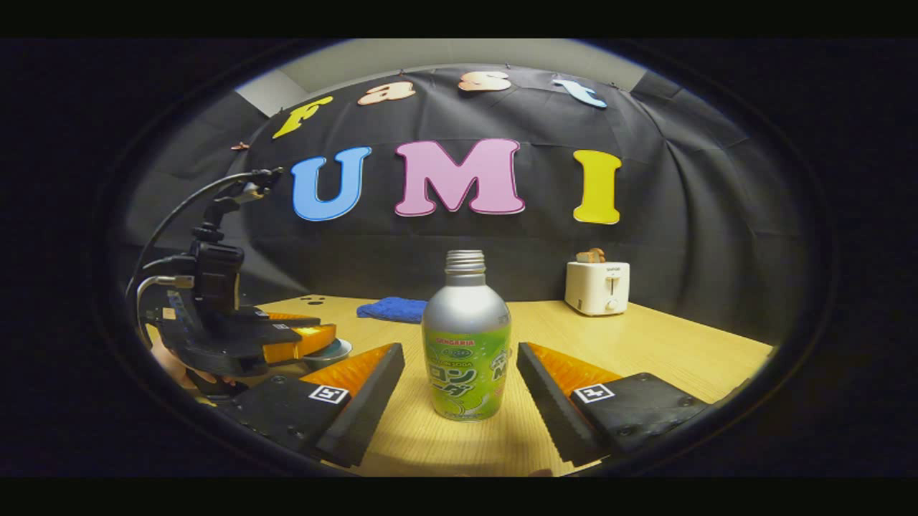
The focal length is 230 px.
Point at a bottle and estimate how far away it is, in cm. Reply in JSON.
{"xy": [467, 312], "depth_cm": 14.6}
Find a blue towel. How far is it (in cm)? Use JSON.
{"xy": [393, 309], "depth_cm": 56.1}
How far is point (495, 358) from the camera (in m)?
0.15
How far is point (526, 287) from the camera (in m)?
0.66
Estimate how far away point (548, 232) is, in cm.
61.3
